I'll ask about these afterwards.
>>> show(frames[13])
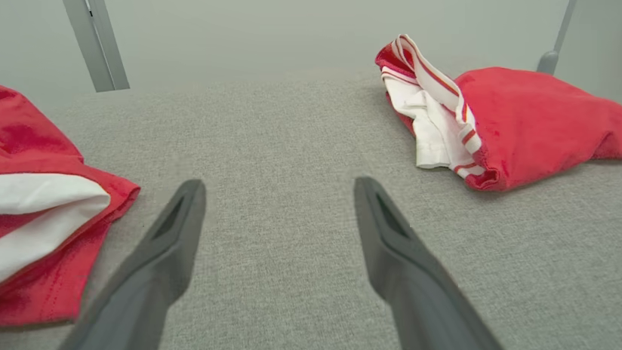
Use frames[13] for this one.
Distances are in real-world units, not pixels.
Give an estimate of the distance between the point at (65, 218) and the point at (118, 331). Approx. 17 centimeters.
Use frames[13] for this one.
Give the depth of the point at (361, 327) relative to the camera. Approx. 20 centimeters.
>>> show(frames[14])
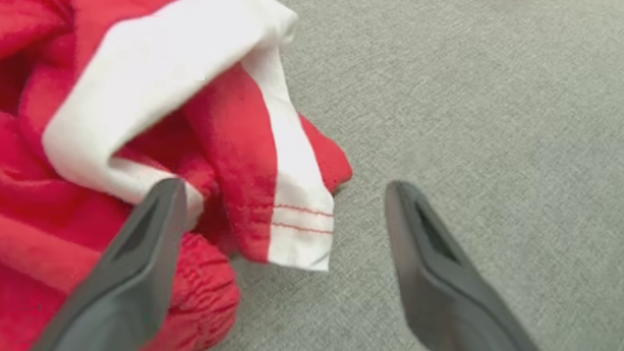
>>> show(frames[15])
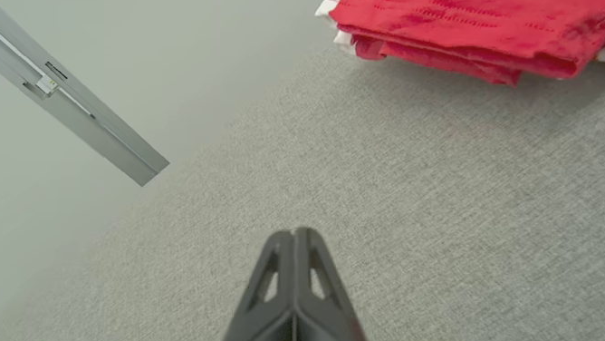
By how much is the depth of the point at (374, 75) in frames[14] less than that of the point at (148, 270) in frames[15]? 6 centimeters.
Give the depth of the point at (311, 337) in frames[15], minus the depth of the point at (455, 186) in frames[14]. -15 centimeters.
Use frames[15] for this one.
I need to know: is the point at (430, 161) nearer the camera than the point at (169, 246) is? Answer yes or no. Yes.
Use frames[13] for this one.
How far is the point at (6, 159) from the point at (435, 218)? Approx. 27 centimeters.
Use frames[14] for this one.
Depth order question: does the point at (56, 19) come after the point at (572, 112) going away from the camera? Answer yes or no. No.
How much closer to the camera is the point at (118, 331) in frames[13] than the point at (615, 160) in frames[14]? 21 centimeters.
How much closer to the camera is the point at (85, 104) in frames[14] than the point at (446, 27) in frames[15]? 11 centimeters.
